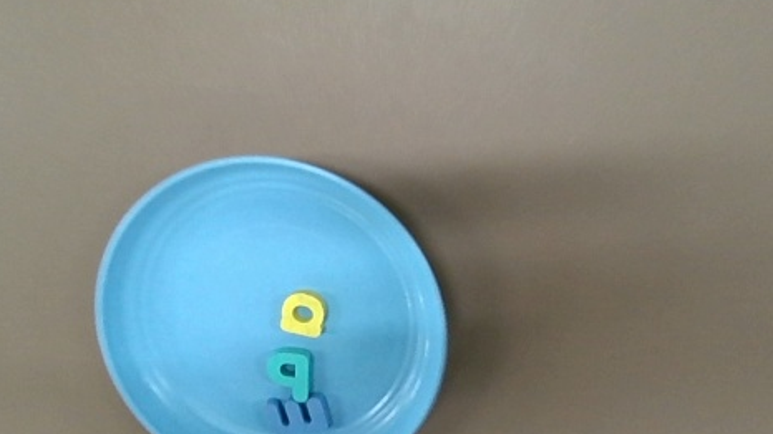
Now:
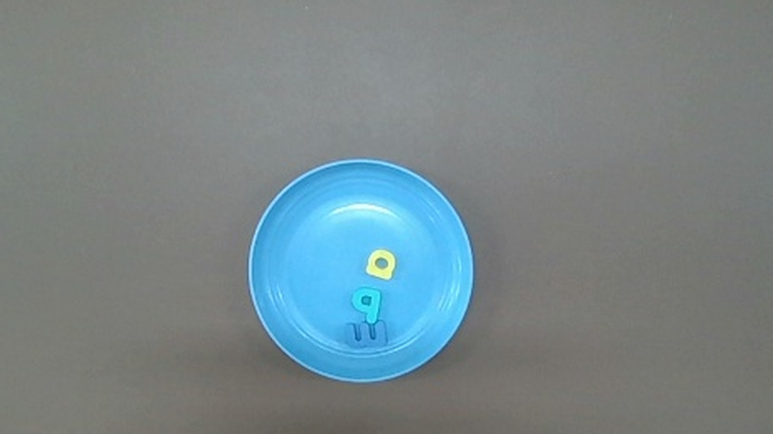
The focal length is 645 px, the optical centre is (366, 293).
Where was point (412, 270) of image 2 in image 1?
[353, 323]
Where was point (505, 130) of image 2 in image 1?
[495, 75]
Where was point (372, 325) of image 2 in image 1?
[302, 403]
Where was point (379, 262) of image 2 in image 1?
[298, 312]
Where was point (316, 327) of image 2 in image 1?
[218, 407]
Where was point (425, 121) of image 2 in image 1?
[354, 72]
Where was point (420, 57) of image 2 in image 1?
out of view
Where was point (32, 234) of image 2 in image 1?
out of view
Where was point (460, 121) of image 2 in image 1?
[414, 67]
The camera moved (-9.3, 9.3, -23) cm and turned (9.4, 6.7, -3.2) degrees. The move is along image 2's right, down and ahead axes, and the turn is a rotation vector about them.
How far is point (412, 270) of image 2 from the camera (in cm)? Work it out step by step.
Match in image 1: (353, 323)
Lens distortion: small
Corrected for the turn = (353, 323) rotated by (-9.4, -6.7, 3.2) degrees = (271, 429)
Shift in y = 429 - 270 = 159 px
Pixels from centre = 429 - 293 = 136 px
Depth = (focal length × move down - pixels from centre × move ahead) / shift = (645 × 9.3 - 136 × (-23)) / 159 = (5998.5 - (-3128)) / 159 = 9126.5 / 159 = 57.4 cm
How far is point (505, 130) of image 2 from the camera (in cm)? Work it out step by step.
Match in image 1: (495, 75)
Lens distortion: small
Corrected for the turn = (495, 75) rotated by (-9.4, -6.7, 3.2) degrees = (423, 195)
Shift in x = 423 - 505 = -82 px
Pixels from centre = 423 - 366 = 57 px
Depth = (focal length × move right - pixels from centre × move ahead) / shift = (645 × (-9.3) - 57 × (-23)) / (-82) = (-5998.5 - (-1311)) / (-82) = -4687.5 / (-82) = 57.2 cm
